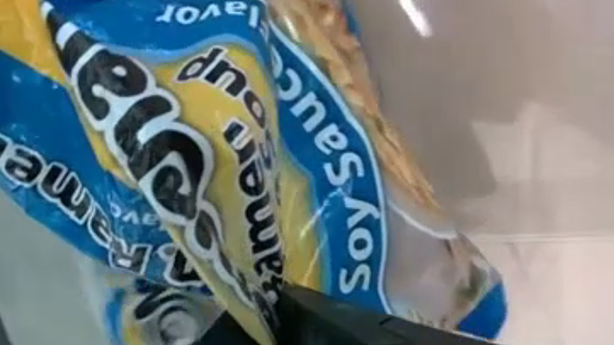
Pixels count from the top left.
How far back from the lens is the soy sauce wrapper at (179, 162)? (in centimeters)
Approximately 9.2 cm

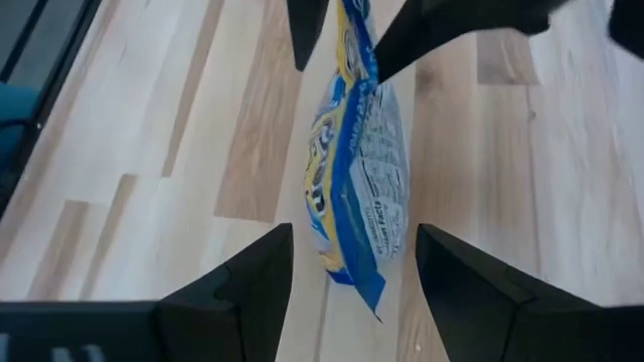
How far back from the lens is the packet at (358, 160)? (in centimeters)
Approximately 13.1 cm

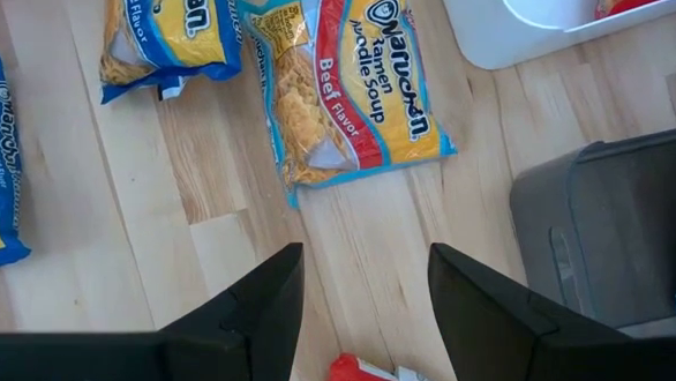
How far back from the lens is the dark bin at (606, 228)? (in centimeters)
Approximately 25.6 cm

